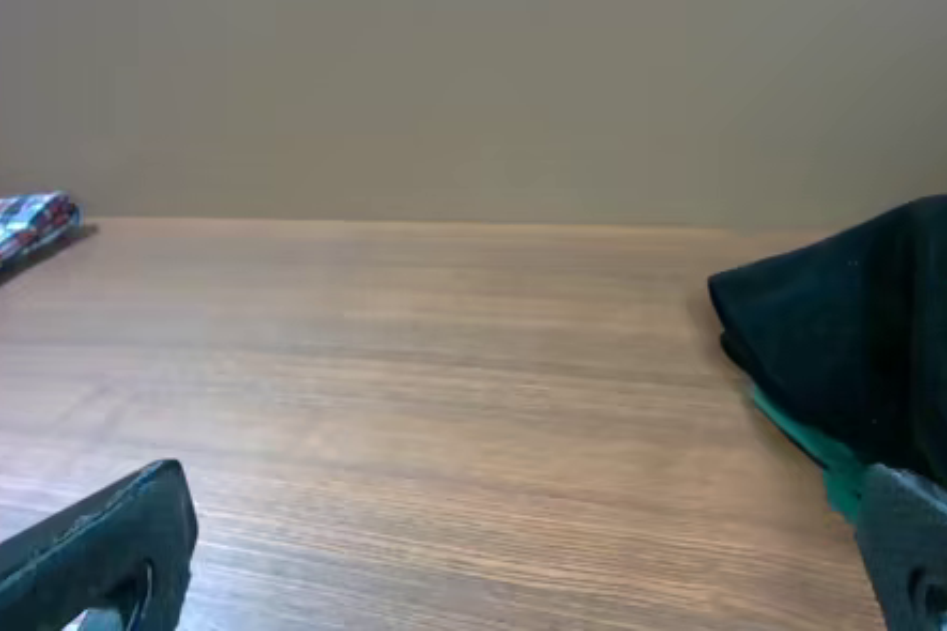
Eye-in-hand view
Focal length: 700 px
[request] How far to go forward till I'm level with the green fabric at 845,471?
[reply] Approx. 0.187 metres.
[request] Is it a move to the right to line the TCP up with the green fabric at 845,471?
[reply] Yes.
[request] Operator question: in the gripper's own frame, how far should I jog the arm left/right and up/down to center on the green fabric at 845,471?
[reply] 0.145 metres to the right, 0.167 metres down.
